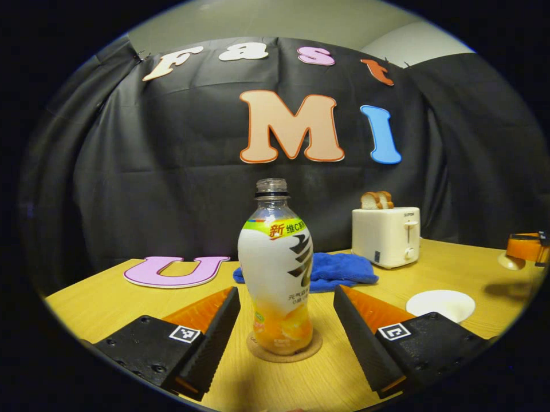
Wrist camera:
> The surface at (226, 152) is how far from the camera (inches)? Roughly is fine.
25 in
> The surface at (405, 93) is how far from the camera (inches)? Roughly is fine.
27 in
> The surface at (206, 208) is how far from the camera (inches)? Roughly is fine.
26 in
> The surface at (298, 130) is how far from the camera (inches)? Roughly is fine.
25 in
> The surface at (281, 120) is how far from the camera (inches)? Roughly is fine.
25 in
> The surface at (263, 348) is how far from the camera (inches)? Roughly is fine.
6 in
